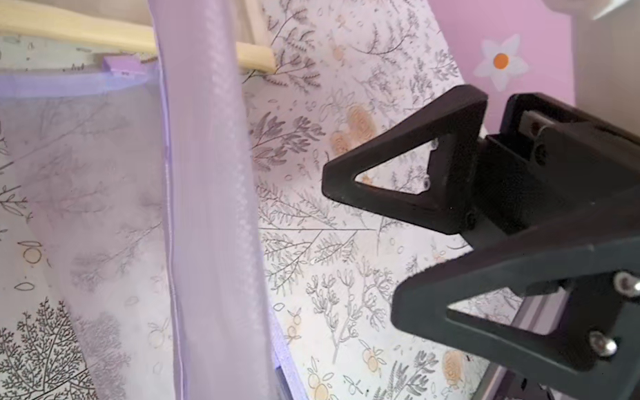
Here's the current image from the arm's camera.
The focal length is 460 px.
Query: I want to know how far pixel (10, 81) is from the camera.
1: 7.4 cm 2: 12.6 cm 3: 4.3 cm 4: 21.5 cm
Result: 4
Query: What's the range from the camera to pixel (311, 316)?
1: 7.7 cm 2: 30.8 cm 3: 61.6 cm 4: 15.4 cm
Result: 2
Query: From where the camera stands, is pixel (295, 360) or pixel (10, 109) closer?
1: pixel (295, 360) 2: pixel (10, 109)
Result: 2
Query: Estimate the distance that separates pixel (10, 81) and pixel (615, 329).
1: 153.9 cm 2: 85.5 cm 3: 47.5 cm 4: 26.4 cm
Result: 4
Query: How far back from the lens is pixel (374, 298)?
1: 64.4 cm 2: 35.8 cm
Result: 2
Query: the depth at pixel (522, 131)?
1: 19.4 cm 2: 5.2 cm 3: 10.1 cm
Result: 1
